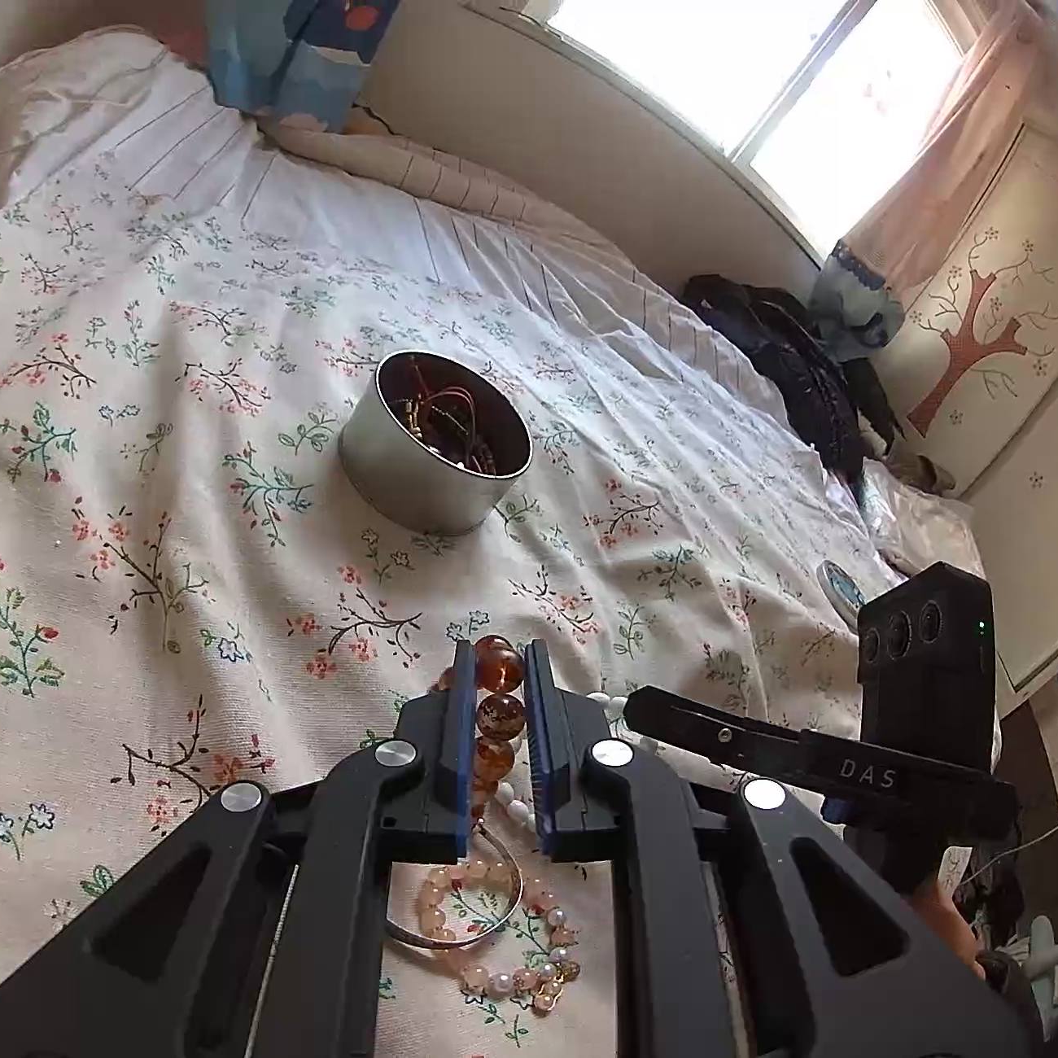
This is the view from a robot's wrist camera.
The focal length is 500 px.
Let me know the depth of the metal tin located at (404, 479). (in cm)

24.0 cm

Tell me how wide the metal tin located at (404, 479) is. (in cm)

9.0 cm

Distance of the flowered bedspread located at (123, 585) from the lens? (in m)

0.157 m

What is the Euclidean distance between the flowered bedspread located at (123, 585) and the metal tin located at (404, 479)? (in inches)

5.5 in

